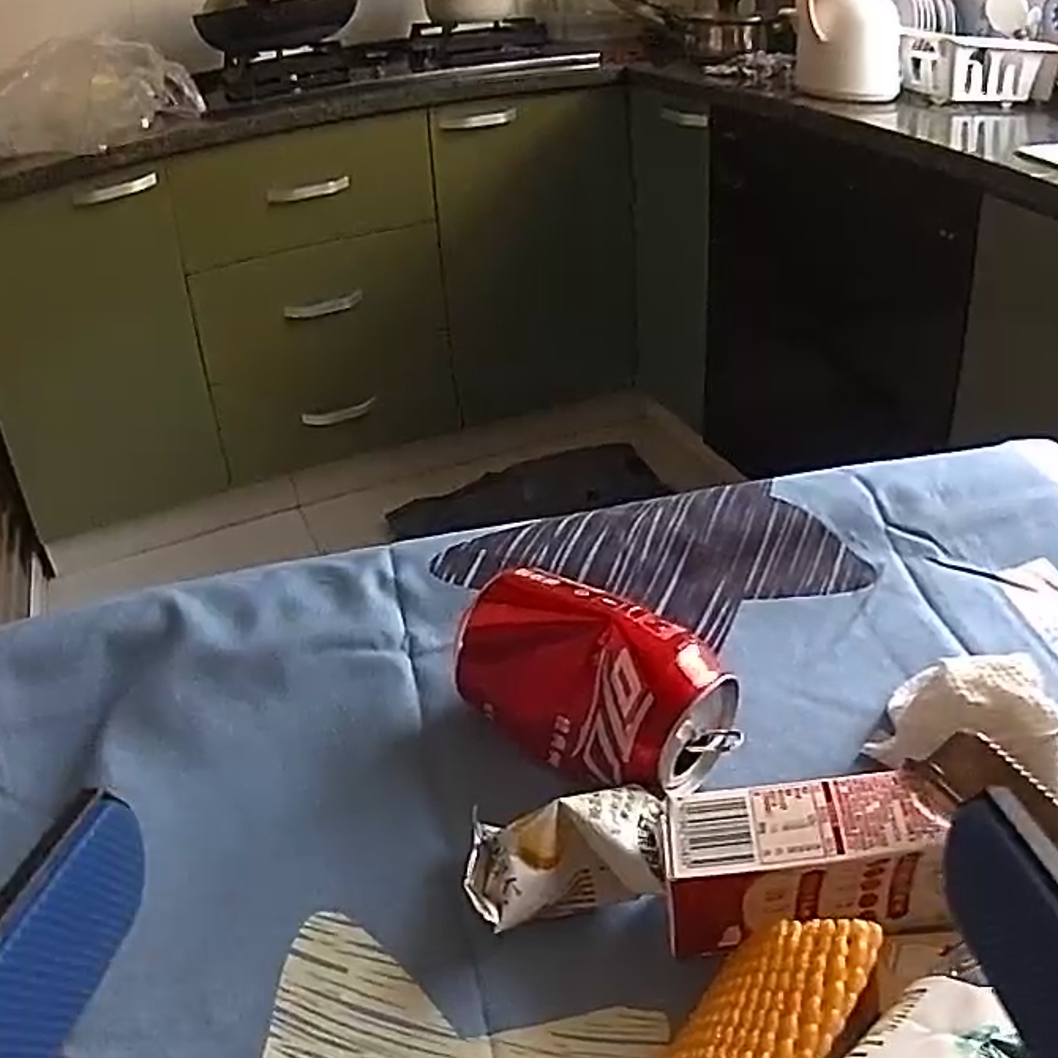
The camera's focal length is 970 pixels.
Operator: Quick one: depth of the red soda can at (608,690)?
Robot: 37.0 cm
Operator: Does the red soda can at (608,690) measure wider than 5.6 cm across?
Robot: Yes
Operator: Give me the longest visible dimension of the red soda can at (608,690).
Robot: 12.2 cm
